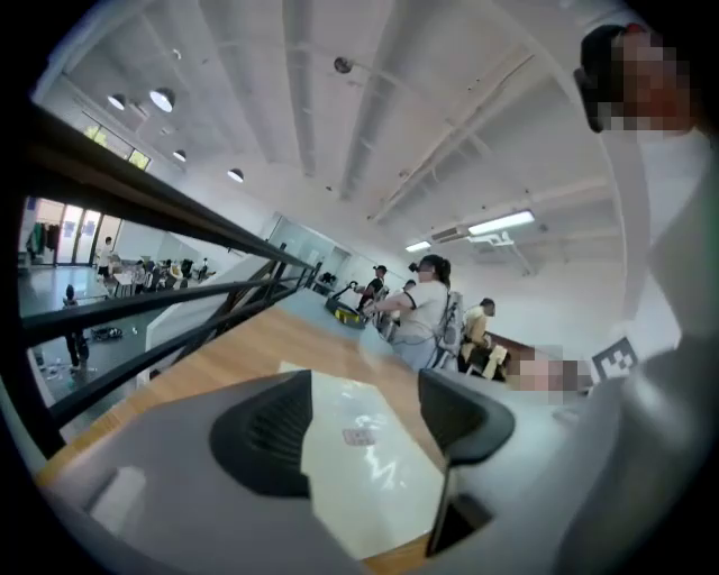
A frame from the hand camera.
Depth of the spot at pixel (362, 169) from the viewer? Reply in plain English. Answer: The spot at pixel (362, 169) has a depth from the camera of 3.64 meters.
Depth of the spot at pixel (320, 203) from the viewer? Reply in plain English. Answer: The spot at pixel (320, 203) has a depth from the camera of 5.39 meters.
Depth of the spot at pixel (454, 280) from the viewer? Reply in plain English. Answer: The spot at pixel (454, 280) has a depth from the camera of 4.82 meters.
